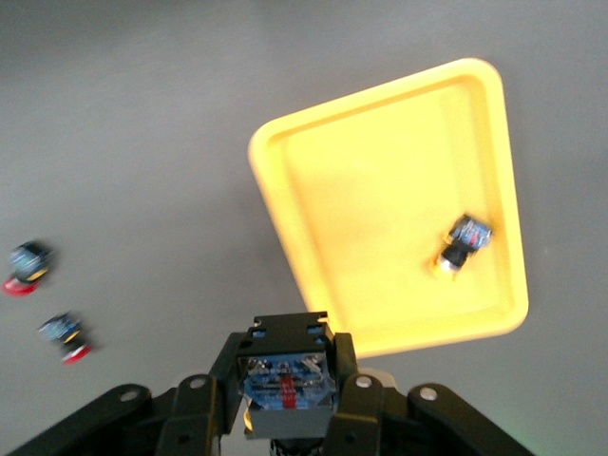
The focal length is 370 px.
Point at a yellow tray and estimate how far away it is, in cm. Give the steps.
Location: (368, 173)
Edge pixels: (288, 258), (514, 185)
Size in pixels = sqrt((514 - 288)^2 + (258 - 185)^2) = 237 px
Real size: about 27.0 cm
Depth = focal length * real size / size in pixels = 370 * 27.0 / 237 = 42.2 cm
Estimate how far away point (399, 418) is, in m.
0.106
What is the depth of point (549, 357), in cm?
50.6
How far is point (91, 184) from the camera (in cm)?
48.8
